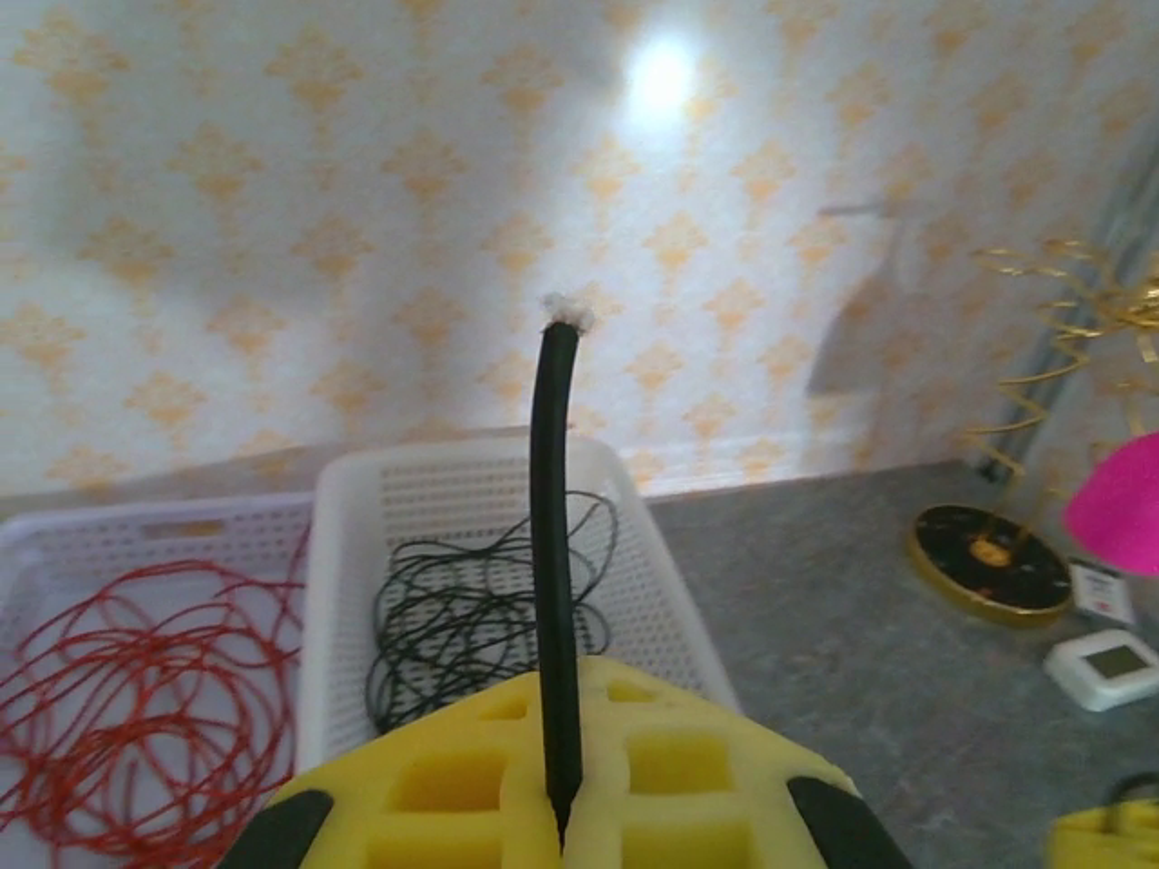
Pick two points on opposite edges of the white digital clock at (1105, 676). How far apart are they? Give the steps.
Physical span: about 6.2 cm
Endpoints: (1093, 634), (1114, 705)
Span in the image = sqrt((1114 - 1093)^2 + (705 - 634)^2) = 74 px
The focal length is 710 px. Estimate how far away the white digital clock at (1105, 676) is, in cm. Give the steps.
Depth = focal length * physical span / span in the image = 710 * 6.2 / 74 = 59.5 cm
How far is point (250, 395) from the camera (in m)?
0.593
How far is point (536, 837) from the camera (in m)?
0.056
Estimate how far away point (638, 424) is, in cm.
72.4
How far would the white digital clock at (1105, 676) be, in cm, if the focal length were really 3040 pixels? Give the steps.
Depth = focal length * physical span / span in the image = 3040 * 6.2 / 74 = 254.7 cm
